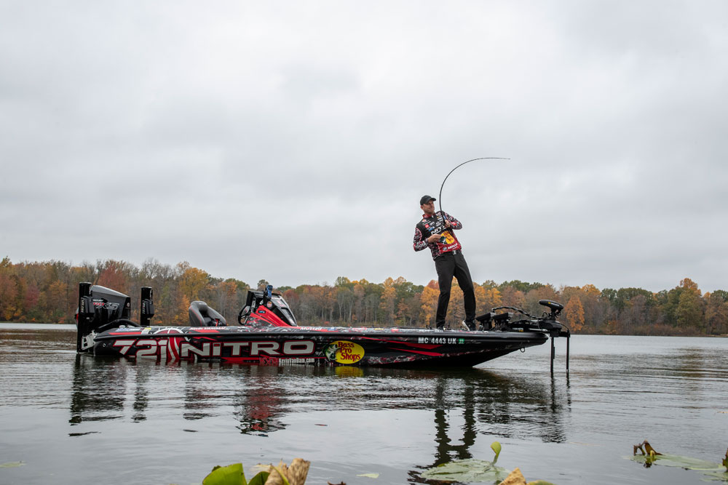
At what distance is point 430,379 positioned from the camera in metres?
6.84

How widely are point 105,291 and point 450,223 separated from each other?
21.8 ft

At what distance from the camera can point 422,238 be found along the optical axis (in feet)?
28.9

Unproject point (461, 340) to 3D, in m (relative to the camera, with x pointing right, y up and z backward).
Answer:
(1.43, -1.44, -7.89)

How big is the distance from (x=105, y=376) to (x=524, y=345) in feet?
18.7

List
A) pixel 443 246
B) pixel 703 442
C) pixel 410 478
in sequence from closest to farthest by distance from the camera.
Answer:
pixel 410 478, pixel 703 442, pixel 443 246

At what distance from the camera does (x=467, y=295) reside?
28.8 feet

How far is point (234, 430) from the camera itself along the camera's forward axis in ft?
11.8

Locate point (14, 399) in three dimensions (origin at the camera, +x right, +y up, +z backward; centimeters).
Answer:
(-312, -140, -479)

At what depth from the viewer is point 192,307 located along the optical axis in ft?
33.6

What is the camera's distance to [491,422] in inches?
158

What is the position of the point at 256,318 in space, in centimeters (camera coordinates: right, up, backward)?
(-187, -133, -937)

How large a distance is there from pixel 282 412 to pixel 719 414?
12.2ft

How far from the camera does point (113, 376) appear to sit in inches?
267

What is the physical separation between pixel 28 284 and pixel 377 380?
273ft

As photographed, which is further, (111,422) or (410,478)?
(111,422)

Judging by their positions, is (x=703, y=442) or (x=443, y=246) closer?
(x=703, y=442)

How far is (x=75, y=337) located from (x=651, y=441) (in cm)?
2001

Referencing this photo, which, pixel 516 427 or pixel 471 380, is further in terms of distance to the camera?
pixel 471 380

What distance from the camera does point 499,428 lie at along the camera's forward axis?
381 centimetres

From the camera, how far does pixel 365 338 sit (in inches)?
324

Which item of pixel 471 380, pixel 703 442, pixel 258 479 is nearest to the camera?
pixel 258 479

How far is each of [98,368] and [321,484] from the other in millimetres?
6471
